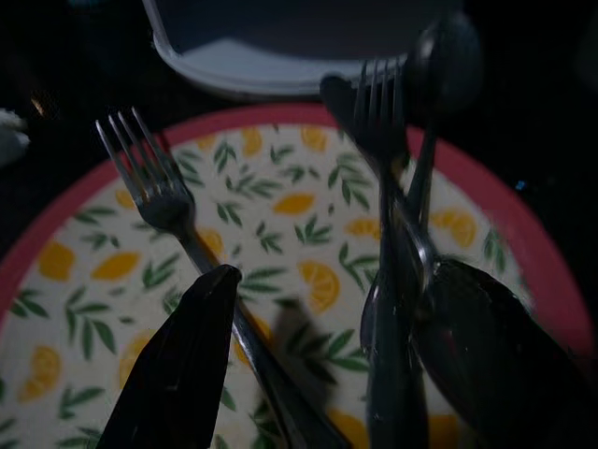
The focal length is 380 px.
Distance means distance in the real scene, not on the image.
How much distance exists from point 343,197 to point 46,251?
13.2cm

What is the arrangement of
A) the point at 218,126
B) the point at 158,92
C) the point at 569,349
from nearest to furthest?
1. the point at 569,349
2. the point at 218,126
3. the point at 158,92

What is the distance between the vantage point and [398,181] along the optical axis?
0.158 metres

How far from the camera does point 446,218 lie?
150 millimetres

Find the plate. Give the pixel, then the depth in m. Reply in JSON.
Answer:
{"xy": [281, 225], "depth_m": 0.164}

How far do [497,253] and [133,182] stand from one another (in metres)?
0.160

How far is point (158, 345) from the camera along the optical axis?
76mm

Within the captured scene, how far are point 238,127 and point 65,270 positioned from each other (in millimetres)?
107

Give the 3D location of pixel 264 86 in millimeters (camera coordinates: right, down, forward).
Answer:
(-22, -80, 222)

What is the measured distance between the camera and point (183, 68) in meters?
0.248

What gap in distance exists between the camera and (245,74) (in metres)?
0.231

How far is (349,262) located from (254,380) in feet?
0.181

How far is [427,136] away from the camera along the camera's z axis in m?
0.177

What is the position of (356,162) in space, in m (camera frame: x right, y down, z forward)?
(0.025, -0.029, 0.178)

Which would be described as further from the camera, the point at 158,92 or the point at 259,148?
the point at 158,92

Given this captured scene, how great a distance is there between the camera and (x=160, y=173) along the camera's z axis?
0.607 feet

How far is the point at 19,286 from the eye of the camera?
15.4 cm

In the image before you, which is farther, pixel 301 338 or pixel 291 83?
pixel 291 83
